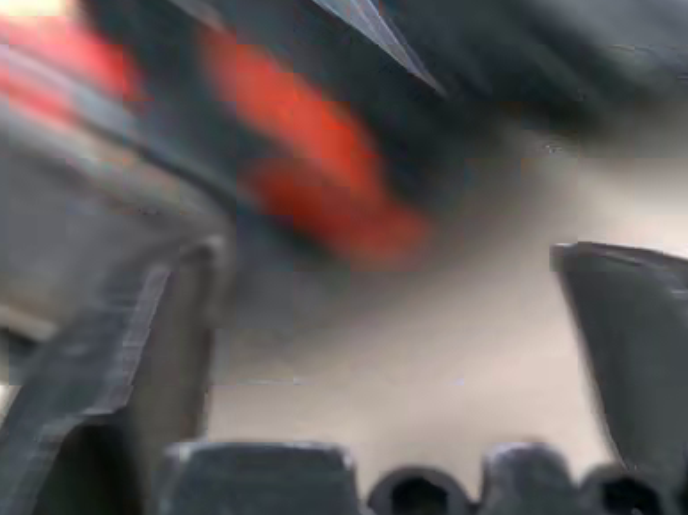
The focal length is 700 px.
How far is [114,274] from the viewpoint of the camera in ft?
0.265

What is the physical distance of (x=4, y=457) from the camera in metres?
0.059

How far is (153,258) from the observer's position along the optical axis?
0.085 metres

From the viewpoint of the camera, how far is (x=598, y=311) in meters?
0.091

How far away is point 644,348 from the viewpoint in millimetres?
78

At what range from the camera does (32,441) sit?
0.197ft

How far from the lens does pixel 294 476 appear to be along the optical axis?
0.181ft
